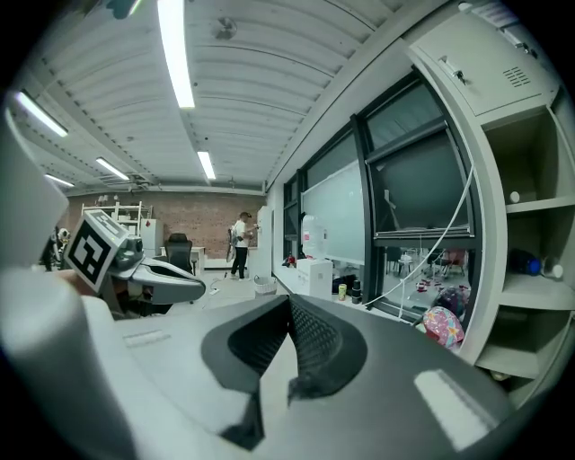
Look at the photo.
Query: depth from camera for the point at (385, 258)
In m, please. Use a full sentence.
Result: Relative to the camera, the point at (385, 258) sits at a depth of 1.218 meters.
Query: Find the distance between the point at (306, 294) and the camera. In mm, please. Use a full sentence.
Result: In camera coordinates, the point at (306, 294) has a depth of 1253 millimeters.
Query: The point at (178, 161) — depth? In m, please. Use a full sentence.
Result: The camera is separated from the point at (178, 161) by 2.562 meters.
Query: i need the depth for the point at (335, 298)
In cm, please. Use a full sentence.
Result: The range from the camera to the point at (335, 298) is 139.9 centimeters.
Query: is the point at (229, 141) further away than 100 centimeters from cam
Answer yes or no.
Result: yes
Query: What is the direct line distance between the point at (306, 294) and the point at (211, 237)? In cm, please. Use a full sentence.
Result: Taking depth into account, the point at (306, 294) and the point at (211, 237) are 381.6 centimeters apart.
